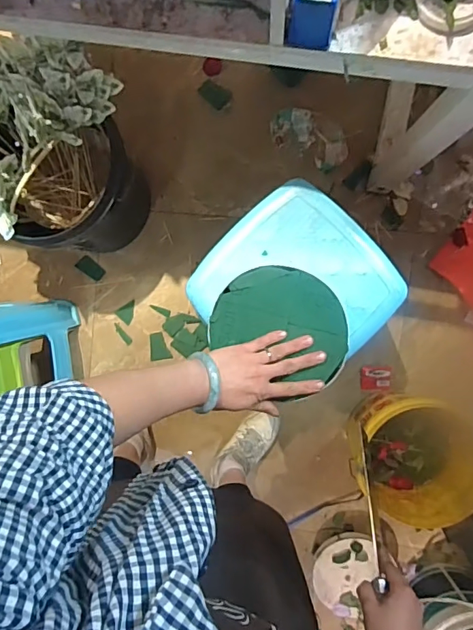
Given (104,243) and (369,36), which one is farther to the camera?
(104,243)

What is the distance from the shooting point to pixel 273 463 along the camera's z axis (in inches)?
47.95

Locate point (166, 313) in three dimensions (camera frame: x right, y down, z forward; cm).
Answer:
(-18.3, -0.2, 121.8)

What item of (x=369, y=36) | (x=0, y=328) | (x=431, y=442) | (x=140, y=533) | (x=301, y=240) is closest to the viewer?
(x=140, y=533)

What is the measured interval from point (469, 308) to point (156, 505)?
3.506 feet

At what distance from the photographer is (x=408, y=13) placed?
1.919 feet

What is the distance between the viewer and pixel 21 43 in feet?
2.504

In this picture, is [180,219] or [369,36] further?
[180,219]

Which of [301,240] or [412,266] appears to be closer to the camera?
[301,240]

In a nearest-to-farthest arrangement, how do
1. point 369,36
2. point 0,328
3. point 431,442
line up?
point 369,36
point 0,328
point 431,442

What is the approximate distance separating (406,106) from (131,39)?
0.695 metres

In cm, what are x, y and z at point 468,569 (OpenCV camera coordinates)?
(57.7, 63.6, 117.9)

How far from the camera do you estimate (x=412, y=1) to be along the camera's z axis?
0.576 meters

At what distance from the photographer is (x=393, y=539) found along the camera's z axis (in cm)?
120.0

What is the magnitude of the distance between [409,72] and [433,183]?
1.882 ft

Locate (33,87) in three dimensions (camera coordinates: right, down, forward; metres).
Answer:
(-0.336, -0.375, 0.793)

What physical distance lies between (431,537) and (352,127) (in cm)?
103.3

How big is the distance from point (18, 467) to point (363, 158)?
3.635 feet

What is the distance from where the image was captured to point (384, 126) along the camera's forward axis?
1.123 meters

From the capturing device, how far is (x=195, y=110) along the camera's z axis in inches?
47.79

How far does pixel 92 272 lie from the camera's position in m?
1.211

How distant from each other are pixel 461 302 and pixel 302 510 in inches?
25.54

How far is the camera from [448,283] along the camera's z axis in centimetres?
117.0
